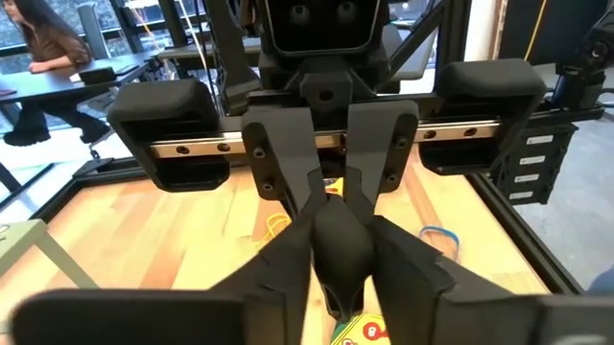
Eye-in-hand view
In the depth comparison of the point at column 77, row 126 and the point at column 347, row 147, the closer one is the point at column 347, row 147.
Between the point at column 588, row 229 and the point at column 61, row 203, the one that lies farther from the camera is the point at column 588, row 229.
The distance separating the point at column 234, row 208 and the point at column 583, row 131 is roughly 2404 millimetres.
